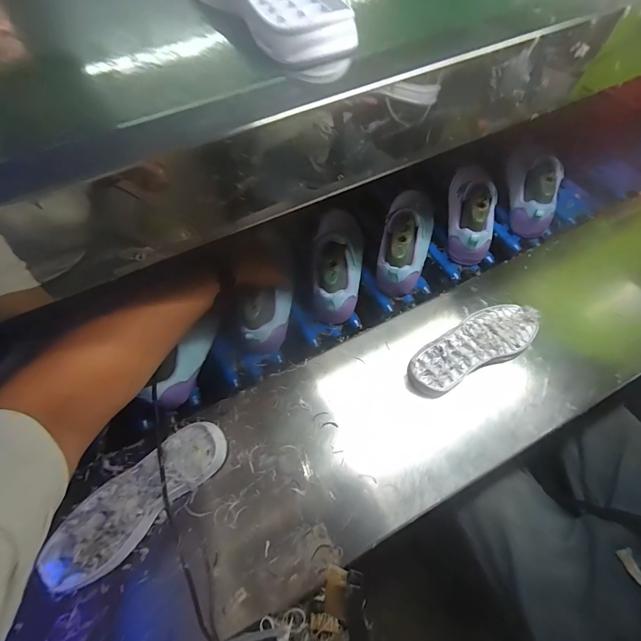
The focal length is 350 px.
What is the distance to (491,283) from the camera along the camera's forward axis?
58.2cm

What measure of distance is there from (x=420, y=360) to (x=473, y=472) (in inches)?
6.02

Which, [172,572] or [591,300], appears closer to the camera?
[172,572]

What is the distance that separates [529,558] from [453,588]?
1.594 feet

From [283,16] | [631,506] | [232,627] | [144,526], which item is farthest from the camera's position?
[631,506]

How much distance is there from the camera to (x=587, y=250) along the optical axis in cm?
86.0

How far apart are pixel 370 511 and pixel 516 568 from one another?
0.239m

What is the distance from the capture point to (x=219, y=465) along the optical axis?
437mm

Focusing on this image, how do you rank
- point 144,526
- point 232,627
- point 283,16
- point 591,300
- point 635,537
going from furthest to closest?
point 591,300
point 635,537
point 144,526
point 232,627
point 283,16

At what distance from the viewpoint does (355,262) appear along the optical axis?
0.571 metres

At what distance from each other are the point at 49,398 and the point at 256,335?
254 millimetres

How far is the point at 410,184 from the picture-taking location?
0.683 meters

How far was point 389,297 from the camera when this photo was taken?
59.6 centimetres

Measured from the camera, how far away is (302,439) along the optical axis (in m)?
0.455

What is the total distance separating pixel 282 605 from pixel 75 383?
31.2 cm

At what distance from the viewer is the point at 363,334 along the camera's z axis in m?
0.522

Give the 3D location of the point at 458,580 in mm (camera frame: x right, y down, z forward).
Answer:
(328, 618, 829)

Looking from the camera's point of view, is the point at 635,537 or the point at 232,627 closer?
the point at 232,627

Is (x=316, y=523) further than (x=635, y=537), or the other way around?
(x=635, y=537)

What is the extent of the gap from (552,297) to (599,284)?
0.108m

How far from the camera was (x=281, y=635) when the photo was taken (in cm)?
35.9

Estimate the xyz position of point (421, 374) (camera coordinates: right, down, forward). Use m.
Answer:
(0.139, 0.075, 0.483)

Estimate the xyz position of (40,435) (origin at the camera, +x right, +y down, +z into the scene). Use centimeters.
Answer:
(-20.4, 8.4, 25.4)
